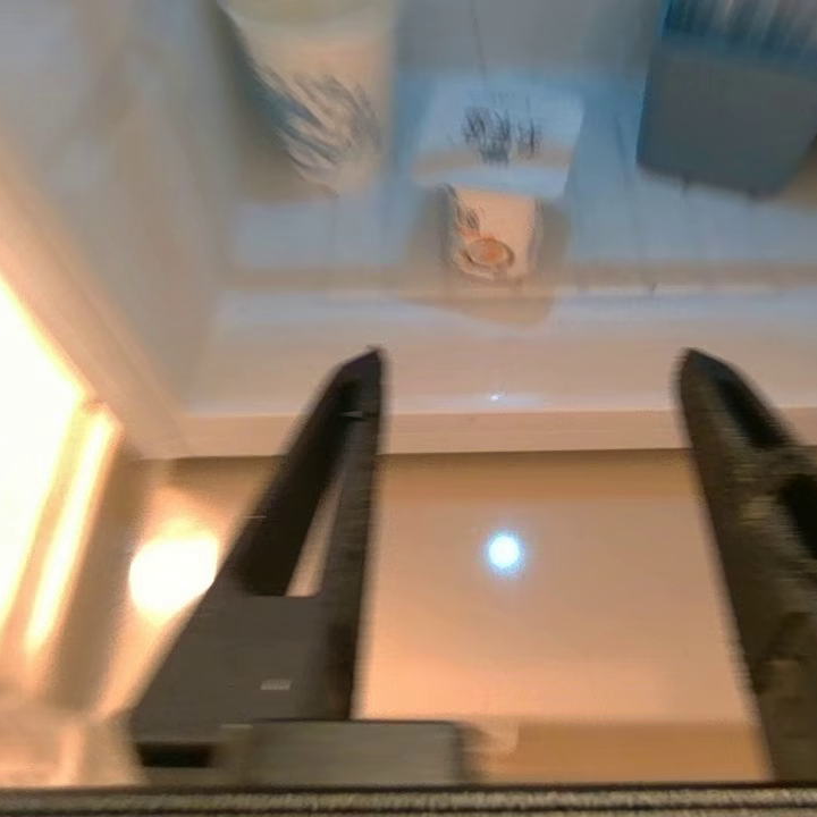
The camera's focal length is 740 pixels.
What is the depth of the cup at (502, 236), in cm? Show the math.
Actual size ≈ 4.1 cm
Edge pixels: (448, 231), (539, 241)
Apparent size = √((539 - 448)² + (241 - 231)²) = 92 px
Depth = focal length · actual size / apparent size = 740 · 4.1 / 92 = 33.0 cm
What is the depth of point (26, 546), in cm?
33.4
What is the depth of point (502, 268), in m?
0.340
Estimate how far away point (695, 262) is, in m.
0.347
